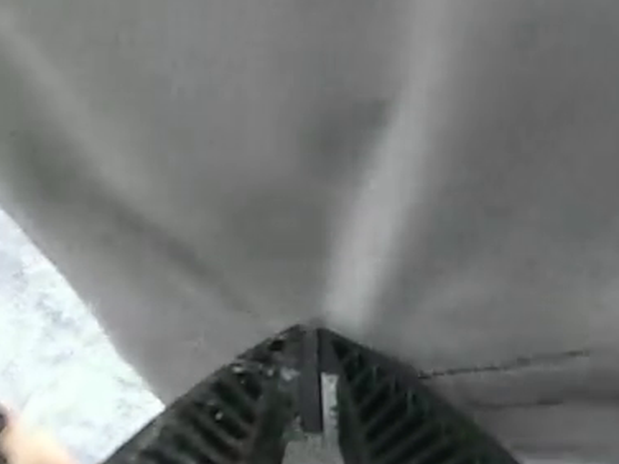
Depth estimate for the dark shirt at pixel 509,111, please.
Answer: 9.7cm
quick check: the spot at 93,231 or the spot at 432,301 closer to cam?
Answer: the spot at 432,301
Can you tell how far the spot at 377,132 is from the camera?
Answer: 10.9cm
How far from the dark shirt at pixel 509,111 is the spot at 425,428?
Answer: 4.5cm
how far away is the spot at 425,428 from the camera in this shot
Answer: 10.4cm
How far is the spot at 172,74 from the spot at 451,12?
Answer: 4.6cm
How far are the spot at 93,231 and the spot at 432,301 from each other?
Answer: 6.6cm
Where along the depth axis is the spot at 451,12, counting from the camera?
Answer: 9.2cm
